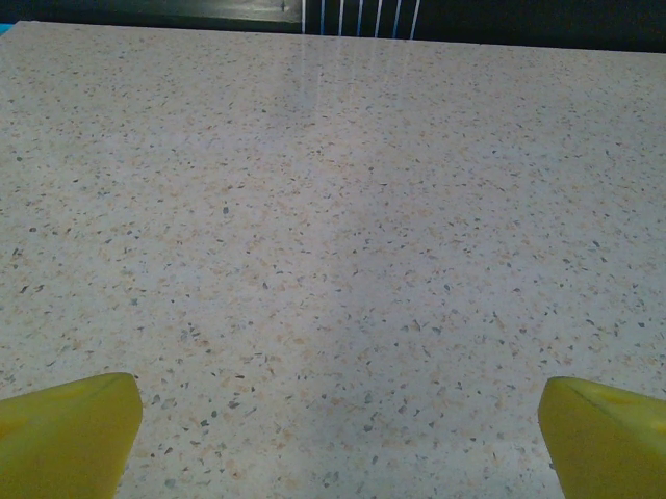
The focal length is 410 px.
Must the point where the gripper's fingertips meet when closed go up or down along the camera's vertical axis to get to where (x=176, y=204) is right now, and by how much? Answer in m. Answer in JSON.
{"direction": "up", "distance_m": 0.060}

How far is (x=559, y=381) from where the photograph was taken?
0.282ft

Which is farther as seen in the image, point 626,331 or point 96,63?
point 96,63

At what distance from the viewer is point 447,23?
0.409 metres

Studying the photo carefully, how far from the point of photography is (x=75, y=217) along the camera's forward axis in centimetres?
22.2

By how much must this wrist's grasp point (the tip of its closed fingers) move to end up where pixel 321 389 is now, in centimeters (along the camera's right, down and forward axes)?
(-0.6, 2.4, 7.4)

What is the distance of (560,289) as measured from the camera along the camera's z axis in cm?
20.7

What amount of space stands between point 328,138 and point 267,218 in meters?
0.087

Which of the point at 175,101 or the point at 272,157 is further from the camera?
the point at 175,101

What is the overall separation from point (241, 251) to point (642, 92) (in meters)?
0.384

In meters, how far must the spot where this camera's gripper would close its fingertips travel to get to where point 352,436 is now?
0.073

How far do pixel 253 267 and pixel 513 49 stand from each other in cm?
36.2

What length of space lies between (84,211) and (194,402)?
0.134 metres

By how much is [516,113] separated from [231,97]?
226 mm

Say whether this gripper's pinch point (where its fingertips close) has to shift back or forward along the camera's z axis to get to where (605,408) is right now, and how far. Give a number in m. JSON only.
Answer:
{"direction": "back", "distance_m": 0.020}

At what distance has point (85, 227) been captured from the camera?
0.218m

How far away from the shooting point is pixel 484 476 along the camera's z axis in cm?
14.9

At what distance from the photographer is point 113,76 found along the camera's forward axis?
0.326 metres

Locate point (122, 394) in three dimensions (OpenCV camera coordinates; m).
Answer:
(-0.045, 0.031, 0.086)

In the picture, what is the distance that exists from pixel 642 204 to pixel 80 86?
0.411m

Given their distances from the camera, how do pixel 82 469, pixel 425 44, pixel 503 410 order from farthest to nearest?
1. pixel 425 44
2. pixel 503 410
3. pixel 82 469

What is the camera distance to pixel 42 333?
0.176 m

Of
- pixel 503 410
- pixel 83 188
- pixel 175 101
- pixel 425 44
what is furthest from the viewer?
pixel 425 44

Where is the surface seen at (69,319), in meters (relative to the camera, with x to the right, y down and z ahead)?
(-0.119, 0.032, 0.181)

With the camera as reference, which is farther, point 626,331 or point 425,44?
point 425,44

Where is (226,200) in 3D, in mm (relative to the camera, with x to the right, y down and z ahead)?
(-63, -29, 238)

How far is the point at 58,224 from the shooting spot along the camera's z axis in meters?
0.218
